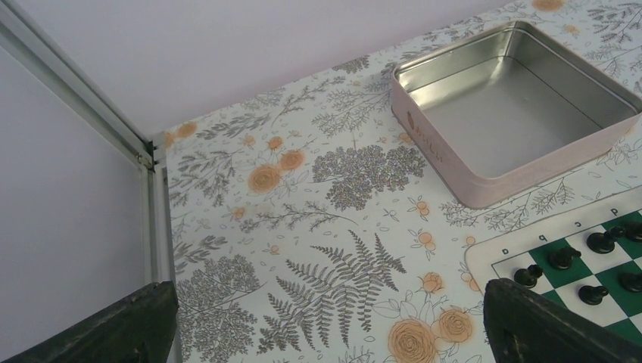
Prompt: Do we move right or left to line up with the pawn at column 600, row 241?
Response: Right

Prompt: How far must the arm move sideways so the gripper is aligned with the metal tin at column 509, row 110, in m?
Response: Right by 0.220 m

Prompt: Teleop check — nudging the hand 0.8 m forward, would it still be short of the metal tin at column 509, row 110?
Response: No

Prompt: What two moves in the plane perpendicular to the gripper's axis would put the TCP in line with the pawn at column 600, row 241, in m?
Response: Right by 0.244 m, then down by 0.100 m

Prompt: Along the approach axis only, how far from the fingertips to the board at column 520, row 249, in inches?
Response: 7.1 in

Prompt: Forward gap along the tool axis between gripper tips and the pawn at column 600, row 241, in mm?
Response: 171 mm

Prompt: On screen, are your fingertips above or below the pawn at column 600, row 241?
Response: Below

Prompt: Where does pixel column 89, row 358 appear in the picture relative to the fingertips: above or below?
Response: Below

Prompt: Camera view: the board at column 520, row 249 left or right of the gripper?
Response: Right

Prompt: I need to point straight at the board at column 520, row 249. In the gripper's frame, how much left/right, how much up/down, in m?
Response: Right by 0.182 m, then down by 0.115 m

